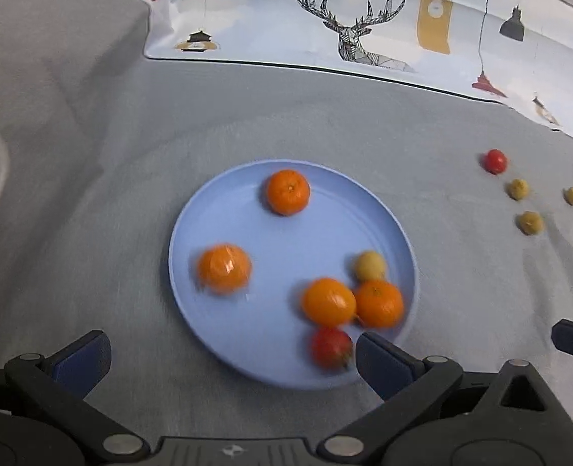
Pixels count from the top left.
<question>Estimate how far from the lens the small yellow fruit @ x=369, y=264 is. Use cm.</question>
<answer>29.9 centimeters</answer>
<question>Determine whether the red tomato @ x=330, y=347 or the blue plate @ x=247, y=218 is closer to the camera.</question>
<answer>The red tomato</answer>
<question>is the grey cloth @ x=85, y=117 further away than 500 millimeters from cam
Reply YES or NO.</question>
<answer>NO</answer>
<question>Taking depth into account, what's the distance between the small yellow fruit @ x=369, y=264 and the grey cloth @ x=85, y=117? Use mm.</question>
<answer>267 millimeters</answer>
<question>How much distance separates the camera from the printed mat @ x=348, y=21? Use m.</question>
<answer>0.543 meters</answer>
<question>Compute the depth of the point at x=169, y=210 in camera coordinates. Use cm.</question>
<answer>31.5 centimeters</answer>
